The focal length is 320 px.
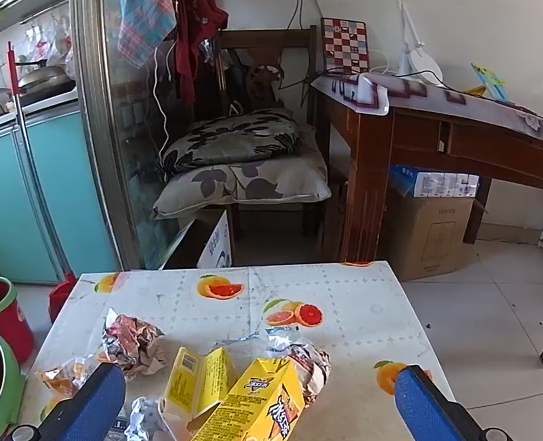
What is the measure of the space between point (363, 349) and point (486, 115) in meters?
0.43

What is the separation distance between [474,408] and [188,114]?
139.2 cm

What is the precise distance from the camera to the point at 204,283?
0.48m

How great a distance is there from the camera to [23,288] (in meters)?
1.12

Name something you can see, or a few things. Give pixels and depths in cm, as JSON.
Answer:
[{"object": "yellow juice carton", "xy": [250, 438], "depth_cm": 17.9}]

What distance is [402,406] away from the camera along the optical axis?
9.4cm

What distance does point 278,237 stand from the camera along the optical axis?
142.8cm

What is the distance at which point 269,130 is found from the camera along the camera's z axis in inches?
36.20

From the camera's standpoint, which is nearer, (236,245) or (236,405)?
(236,405)

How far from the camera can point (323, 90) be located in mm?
796

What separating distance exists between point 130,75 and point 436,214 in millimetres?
1078

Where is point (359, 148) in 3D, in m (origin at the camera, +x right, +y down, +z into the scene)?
(0.143, -0.120, 0.507)

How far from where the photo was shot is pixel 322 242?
44.93 inches

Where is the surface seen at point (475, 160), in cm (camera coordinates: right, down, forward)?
(36.8, -12.4, 49.9)

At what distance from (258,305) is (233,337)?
66 mm

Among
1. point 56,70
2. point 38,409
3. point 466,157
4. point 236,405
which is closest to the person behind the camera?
point 236,405

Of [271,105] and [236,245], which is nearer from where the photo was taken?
[271,105]

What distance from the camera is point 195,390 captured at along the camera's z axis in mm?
259
